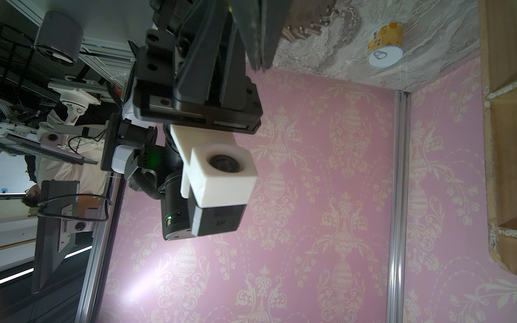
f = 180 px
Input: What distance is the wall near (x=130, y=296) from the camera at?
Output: 59.1 cm
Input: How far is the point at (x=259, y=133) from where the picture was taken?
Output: 68.8 cm
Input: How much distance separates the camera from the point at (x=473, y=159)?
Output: 49.0 cm
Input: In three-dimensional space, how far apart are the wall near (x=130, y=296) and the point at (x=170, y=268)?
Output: 14.5 cm
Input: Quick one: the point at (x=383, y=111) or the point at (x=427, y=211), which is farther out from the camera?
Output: The point at (x=383, y=111)
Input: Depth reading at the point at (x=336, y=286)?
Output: 64.8 cm
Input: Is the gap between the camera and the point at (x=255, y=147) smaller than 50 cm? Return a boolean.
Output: False
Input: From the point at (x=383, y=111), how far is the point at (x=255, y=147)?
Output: 54.5 cm
